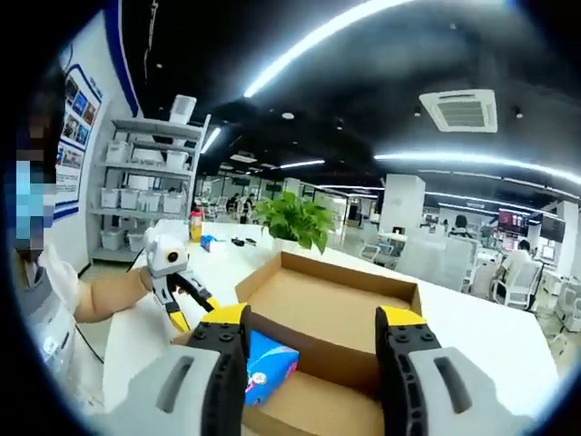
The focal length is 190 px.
Prompt: The spot at 461,170 farther than the spot at 268,285 by?
Response: The spot at 461,170 is 3.14 m farther back.

Prompt: Distance of the spot at 250,127 from the lens?
Response: 3.78 m.

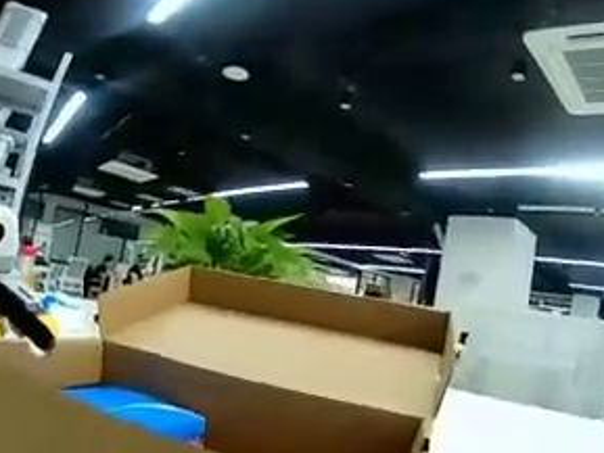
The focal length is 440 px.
Prompt: The spot at 485,264 farther than the spot at 324,324 by?
Response: The spot at 485,264 is 4.61 m farther back.

Prompt: Distance of the spot at 249,149 from the lens?
Response: 5.05 m.

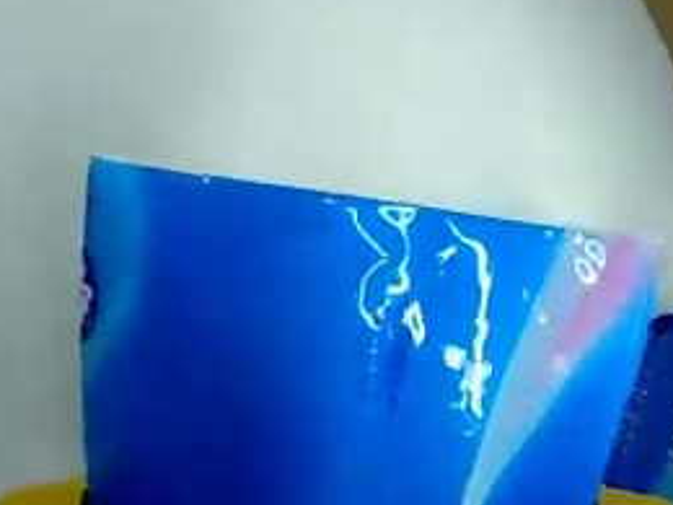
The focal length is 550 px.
Prompt: Distance of the spot at 128,327 from the lens?
Response: 0.07 m.

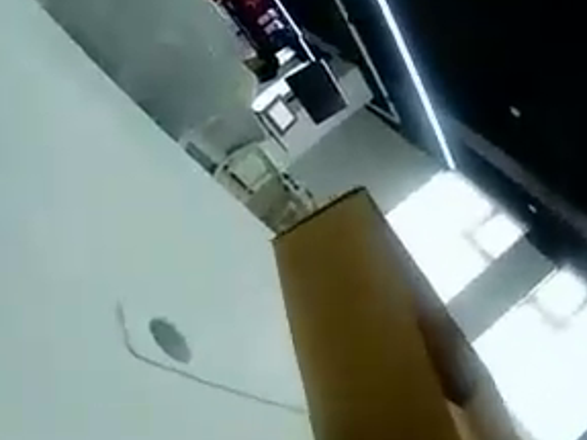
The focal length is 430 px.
Prompt: Distance of the spot at 211,70 from the lens?
Response: 1.02 m.

